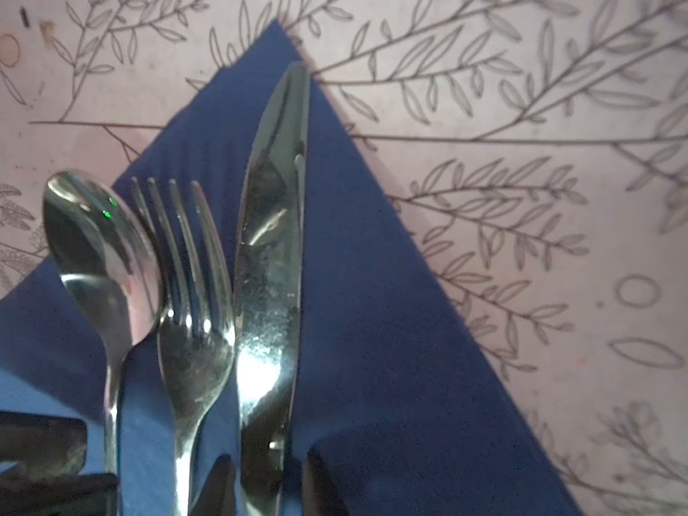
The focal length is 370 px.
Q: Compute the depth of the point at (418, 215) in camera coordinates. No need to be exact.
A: 8cm from the camera.
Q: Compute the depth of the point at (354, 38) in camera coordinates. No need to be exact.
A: 8cm from the camera.
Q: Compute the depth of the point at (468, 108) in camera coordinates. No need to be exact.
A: 8cm from the camera.
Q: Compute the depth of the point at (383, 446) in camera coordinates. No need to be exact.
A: 9cm from the camera.
